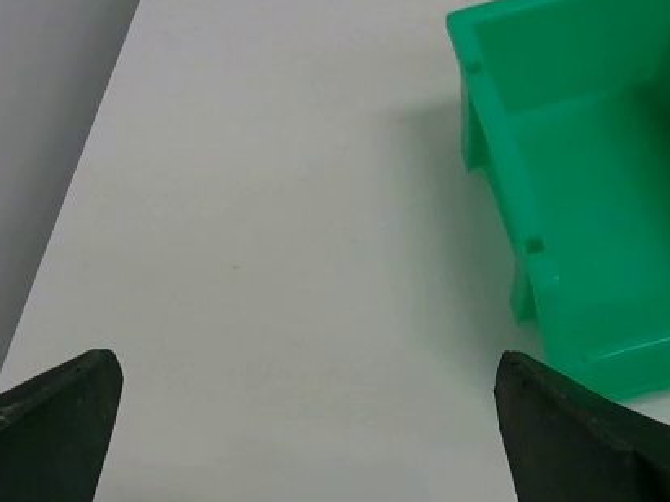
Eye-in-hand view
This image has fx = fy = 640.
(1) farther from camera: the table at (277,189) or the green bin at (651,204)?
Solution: table
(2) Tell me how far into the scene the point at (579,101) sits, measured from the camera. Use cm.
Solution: 34.9
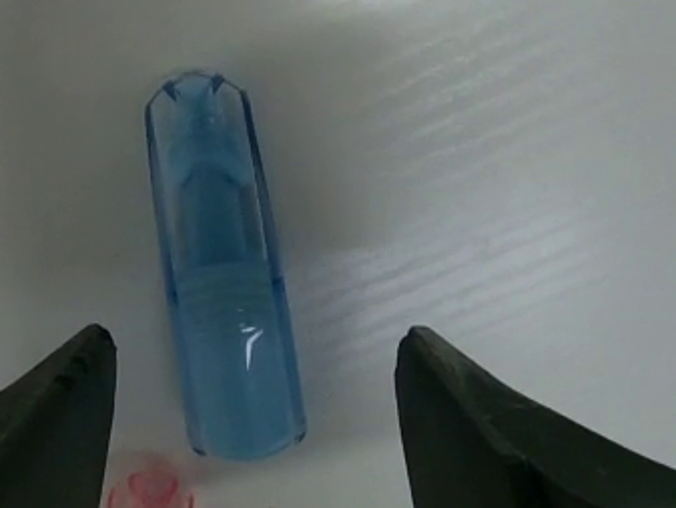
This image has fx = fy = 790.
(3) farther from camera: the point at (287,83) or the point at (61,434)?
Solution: point at (287,83)
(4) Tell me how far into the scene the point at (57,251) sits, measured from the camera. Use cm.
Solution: 16.2
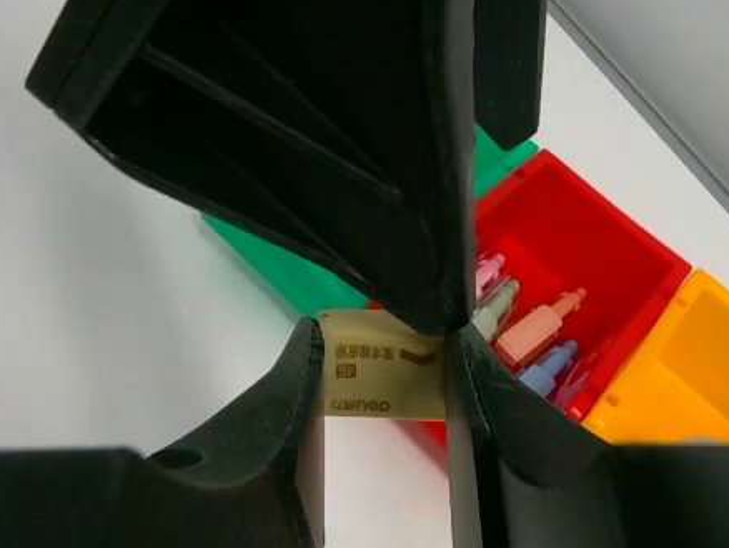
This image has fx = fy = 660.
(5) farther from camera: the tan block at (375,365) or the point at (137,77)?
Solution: tan block at (375,365)
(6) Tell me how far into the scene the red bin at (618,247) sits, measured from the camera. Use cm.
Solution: 40.1
